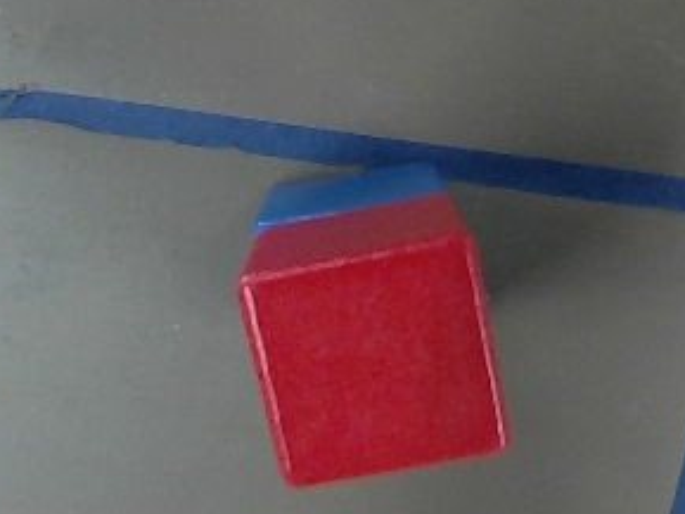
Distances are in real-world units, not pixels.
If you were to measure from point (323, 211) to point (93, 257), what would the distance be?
0.086 m

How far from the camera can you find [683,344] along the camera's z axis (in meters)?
0.329

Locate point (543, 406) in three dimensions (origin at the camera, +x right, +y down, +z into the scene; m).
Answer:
(0.060, 0.044, 0.333)

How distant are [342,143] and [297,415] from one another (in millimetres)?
105

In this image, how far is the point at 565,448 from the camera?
337 millimetres

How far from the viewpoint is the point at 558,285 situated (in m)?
0.324

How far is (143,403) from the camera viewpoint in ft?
1.096

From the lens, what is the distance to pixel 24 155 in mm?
316

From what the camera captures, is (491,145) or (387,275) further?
(491,145)

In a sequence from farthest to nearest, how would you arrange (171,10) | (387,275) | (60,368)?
(60,368), (171,10), (387,275)

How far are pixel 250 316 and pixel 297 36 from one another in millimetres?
108

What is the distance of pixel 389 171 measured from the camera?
12.13 inches

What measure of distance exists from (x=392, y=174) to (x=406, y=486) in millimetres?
100

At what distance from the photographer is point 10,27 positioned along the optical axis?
1.009ft

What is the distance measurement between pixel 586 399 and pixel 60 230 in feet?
0.537

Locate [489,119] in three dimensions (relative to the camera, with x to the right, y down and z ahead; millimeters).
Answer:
(41, -38, 313)

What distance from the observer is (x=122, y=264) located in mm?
324

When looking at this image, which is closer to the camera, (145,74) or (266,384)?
(266,384)

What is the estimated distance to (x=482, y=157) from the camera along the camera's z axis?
0.315 meters

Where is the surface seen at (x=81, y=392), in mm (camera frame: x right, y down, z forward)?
(-80, 42, 334)

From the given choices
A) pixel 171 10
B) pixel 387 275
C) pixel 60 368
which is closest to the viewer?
pixel 387 275

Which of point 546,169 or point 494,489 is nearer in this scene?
point 546,169

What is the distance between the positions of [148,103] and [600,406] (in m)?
0.160
